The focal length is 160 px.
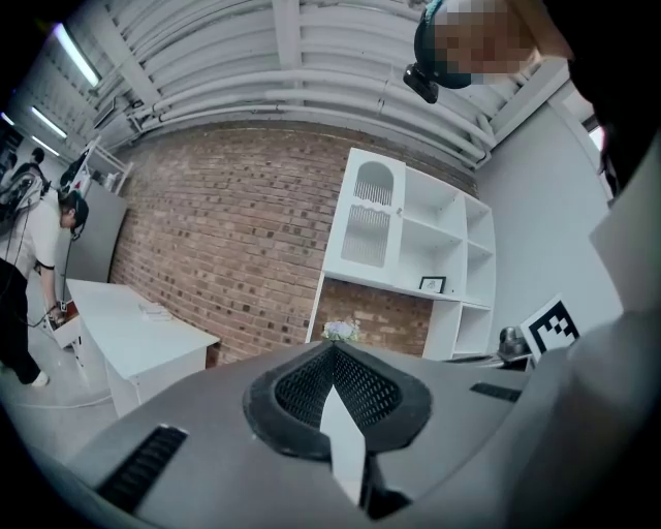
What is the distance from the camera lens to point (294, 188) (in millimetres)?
960

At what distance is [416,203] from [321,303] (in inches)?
34.93

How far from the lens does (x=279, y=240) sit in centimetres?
90.0

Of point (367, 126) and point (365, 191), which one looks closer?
point (365, 191)

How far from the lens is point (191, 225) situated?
2.830 feet

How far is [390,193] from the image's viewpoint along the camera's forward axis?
0.657 m

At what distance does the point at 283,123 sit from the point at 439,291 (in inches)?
67.89

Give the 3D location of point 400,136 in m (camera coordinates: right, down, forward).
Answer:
(0.612, -1.120, 1.095)

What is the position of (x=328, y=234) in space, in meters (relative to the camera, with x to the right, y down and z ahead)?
(-0.014, -0.174, 0.931)

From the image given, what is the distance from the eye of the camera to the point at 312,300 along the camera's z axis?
86.6 cm

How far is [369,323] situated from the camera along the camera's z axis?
2.841 ft

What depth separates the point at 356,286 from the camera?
0.892 metres

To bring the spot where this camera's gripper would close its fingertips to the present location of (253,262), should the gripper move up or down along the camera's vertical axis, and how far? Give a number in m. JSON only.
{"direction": "up", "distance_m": 0.053}

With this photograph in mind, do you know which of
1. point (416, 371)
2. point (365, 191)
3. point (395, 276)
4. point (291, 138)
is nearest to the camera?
point (416, 371)

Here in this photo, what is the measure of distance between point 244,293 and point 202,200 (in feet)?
2.490

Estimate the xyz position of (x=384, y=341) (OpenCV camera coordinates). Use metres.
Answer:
(0.323, 0.475, 0.856)

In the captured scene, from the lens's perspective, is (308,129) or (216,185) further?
(308,129)

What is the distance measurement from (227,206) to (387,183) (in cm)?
99.3

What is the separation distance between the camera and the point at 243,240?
0.881m

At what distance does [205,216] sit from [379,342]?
4.620 ft

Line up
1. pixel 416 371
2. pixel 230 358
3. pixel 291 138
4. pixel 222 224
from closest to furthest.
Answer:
pixel 416 371 → pixel 230 358 → pixel 222 224 → pixel 291 138

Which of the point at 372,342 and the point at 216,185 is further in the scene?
the point at 216,185

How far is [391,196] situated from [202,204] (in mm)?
1224

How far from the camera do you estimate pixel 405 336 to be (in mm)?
869

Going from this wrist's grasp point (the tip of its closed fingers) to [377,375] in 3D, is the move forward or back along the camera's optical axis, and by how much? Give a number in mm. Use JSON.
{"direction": "back", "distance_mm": 51}

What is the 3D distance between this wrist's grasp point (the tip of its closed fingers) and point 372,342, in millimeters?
883

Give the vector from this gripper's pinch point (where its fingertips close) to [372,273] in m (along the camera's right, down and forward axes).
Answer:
(0.150, -0.013, 0.478)
